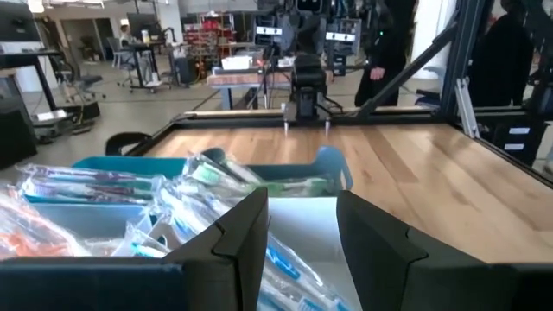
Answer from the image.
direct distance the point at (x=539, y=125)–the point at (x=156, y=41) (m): 5.230
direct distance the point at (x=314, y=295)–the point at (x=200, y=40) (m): 5.188
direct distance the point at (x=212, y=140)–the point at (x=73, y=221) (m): 0.395
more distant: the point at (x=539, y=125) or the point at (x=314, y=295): point at (x=539, y=125)
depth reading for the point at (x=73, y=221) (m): 0.323
